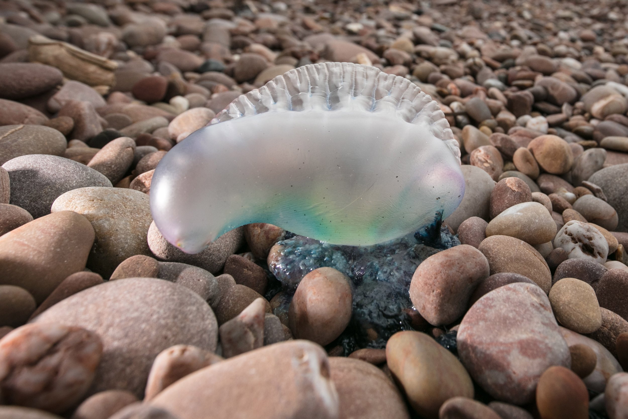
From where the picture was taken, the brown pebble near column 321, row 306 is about 254 mm away.
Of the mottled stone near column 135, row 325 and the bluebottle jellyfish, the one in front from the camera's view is the mottled stone.
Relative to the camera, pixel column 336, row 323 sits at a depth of 255 mm.
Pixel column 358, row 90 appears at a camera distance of 280 mm.
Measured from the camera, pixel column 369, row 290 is 283 mm away.
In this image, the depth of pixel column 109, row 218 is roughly 288 mm.
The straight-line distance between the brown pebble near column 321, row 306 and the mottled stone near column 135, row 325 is 88 mm.
